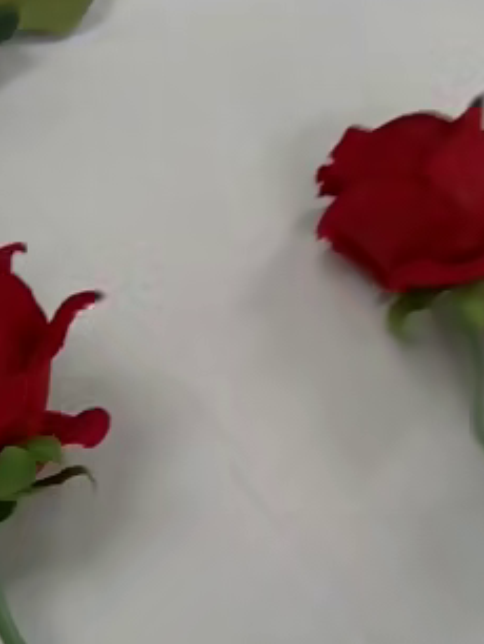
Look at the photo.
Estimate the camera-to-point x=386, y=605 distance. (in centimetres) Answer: 26.7cm
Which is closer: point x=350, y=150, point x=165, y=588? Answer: point x=165, y=588
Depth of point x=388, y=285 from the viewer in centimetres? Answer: 31.1cm
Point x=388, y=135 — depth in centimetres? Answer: 28.8cm
